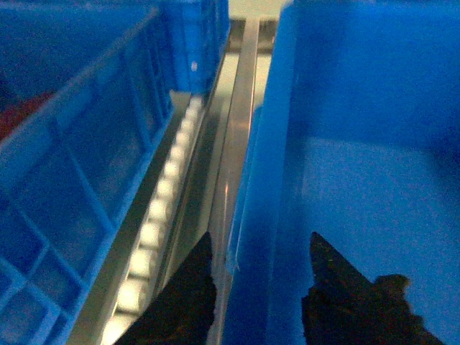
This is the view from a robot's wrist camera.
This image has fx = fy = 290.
Q1. Which way is the blue crate located at x=355, y=161 from the fingertips, left or right, and how far?
A1. Right 13.4 centimetres

Q2. So how far away from us is the blue crate located at x=355, y=161 in this picture?
A2. About 34.6 centimetres

